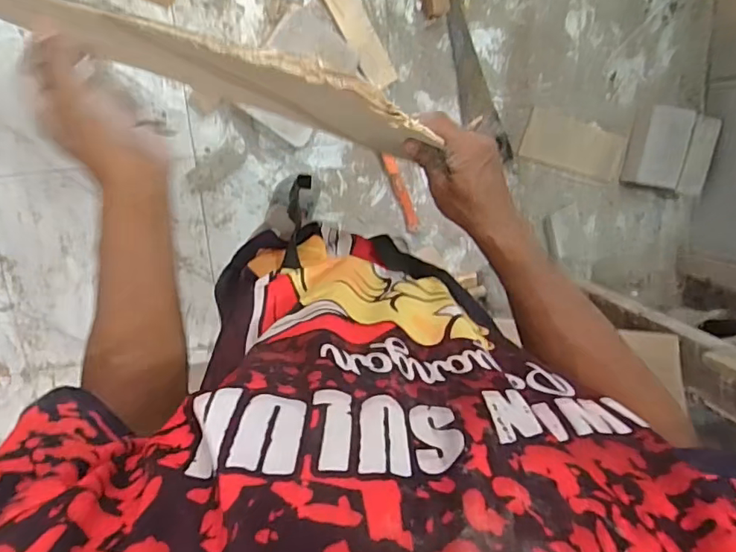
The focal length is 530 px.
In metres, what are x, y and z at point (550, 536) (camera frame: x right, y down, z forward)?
(0.069, 0.100, 0.209)

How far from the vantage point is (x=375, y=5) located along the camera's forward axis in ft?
4.040

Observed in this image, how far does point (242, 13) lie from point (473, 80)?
0.566 metres

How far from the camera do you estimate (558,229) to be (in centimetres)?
139.1

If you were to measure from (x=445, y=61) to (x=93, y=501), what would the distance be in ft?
4.199

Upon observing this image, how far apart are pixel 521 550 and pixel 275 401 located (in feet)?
0.357

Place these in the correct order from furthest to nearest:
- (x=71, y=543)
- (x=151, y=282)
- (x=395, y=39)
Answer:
(x=395, y=39)
(x=151, y=282)
(x=71, y=543)

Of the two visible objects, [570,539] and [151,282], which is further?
[151,282]

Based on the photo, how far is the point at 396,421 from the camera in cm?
24.3

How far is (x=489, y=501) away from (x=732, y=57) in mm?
1502

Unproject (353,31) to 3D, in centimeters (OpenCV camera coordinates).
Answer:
(-3.6, -55.5, 120.0)

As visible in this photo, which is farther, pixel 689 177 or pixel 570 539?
pixel 689 177

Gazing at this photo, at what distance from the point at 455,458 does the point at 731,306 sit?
1628 millimetres

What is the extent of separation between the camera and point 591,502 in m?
0.228

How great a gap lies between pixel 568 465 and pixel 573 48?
132.6cm

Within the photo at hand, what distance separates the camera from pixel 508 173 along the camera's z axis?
1.373 meters

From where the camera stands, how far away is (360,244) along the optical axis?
61.1 cm

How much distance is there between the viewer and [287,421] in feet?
0.716

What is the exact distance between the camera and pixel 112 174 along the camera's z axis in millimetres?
355

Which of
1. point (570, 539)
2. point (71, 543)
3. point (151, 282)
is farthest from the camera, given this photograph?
point (151, 282)

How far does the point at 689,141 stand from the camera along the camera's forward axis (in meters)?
1.379

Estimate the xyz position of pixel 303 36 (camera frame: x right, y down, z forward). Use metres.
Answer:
(-0.148, -0.544, 1.188)

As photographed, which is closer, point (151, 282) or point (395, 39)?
point (151, 282)
